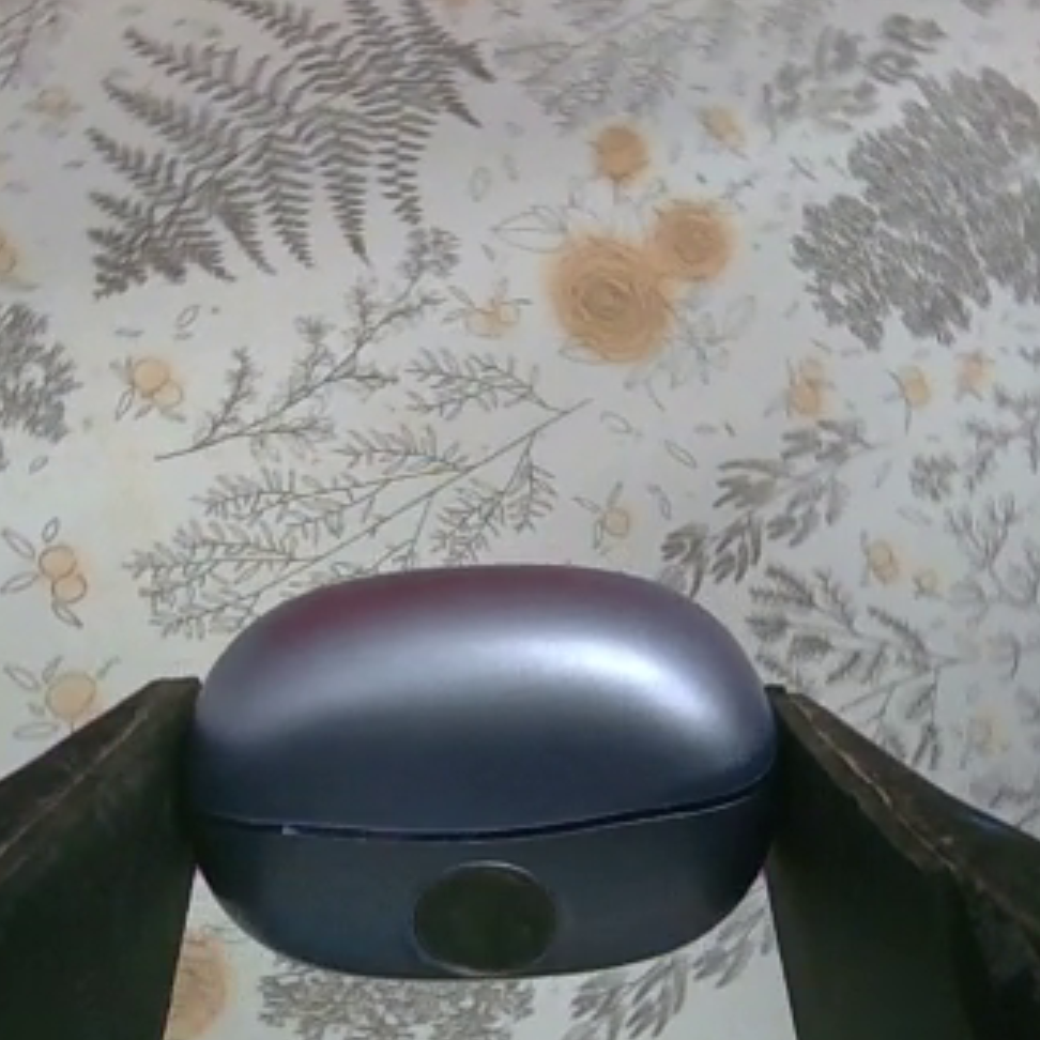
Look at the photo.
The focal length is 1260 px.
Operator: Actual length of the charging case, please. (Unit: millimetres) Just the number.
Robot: 59
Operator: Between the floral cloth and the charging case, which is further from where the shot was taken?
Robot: floral cloth
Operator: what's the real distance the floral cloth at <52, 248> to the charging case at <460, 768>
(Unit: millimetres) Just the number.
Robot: 295
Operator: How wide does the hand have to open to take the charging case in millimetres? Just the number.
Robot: 42
